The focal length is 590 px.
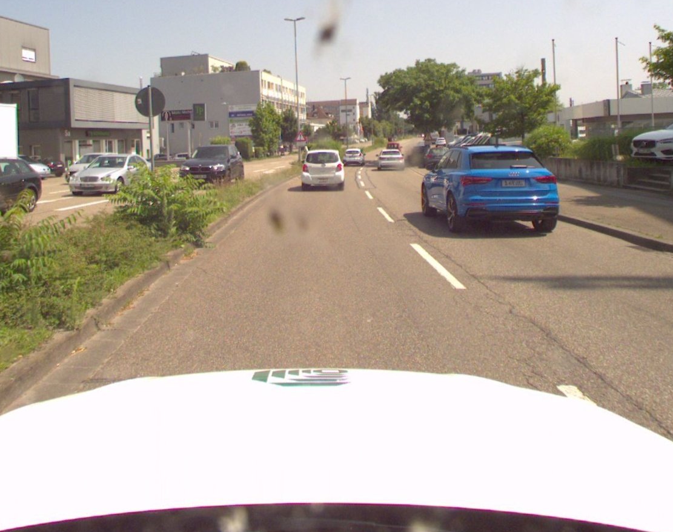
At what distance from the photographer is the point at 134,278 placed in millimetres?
6488

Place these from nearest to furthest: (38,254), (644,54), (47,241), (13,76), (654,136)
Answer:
(47,241) → (38,254) → (644,54) → (654,136) → (13,76)

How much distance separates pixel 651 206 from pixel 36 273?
41.6 ft

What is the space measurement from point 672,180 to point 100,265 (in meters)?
15.2

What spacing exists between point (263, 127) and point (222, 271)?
71927 mm

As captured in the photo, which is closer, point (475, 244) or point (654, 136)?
point (475, 244)

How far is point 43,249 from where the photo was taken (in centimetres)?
538

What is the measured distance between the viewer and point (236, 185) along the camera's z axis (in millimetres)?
18652

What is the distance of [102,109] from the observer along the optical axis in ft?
151

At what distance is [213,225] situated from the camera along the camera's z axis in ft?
36.5

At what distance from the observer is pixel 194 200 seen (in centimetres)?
938

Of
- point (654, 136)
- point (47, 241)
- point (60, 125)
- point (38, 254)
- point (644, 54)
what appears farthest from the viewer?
point (60, 125)

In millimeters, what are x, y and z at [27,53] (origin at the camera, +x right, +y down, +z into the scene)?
(-28572, -19031, 49370)

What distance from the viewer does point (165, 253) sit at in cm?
798

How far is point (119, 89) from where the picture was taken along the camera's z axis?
48178 millimetres

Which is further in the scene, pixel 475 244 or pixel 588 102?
pixel 588 102

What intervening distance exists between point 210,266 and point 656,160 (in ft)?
52.4

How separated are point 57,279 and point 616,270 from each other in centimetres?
620

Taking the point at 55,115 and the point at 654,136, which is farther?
the point at 55,115

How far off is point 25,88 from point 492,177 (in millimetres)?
43626

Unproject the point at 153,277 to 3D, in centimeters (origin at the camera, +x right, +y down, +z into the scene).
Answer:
(-219, 11, 694)

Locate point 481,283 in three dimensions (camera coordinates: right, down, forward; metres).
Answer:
(1.57, 0.14, 6.79)

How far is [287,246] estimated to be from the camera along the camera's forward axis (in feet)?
30.6
